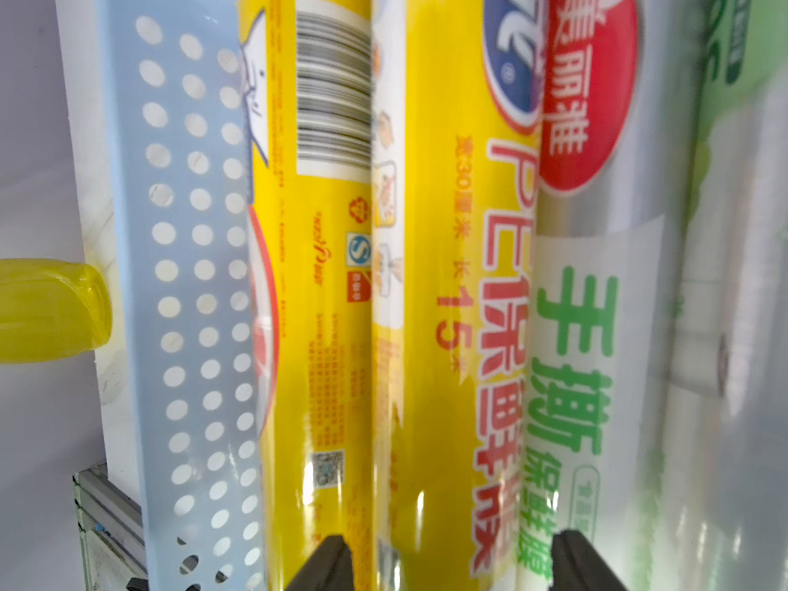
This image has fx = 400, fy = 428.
Lining up the fingers on the yellow roll seen at (440, 346) means moving them 0 centimetres to the left and 4 centimetres up.
For the fingertips to be even with the yellow roll seen at (440, 346), the arm must advance 2 centimetres.
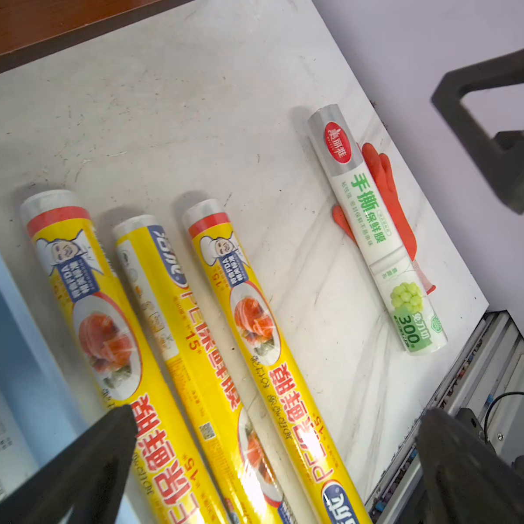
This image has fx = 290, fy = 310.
For the fingertips to be even with the single whitish roll seen at (376, 227), the arm must advance 26 centimetres.
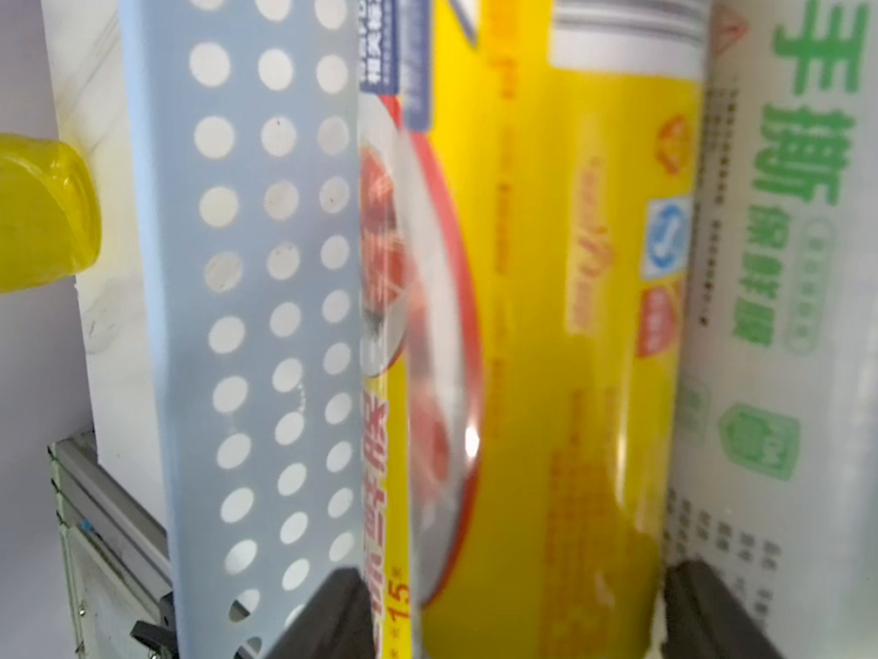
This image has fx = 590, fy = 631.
For the fingertips to be even with the light blue basket seen at (247, 113), the arm must advance 8 centimetres.
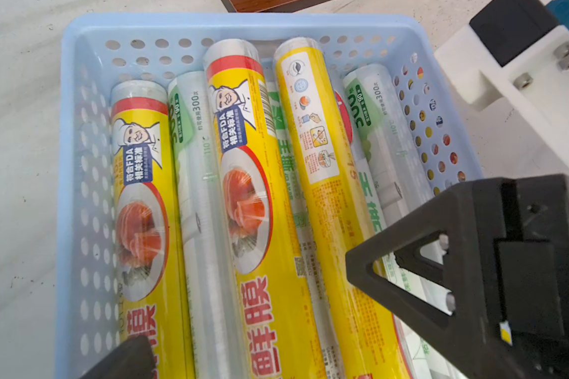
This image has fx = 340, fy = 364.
For the fingertips to be even with the plastic wrap seen at (247, 234), the arm must advance 9 centimetres.
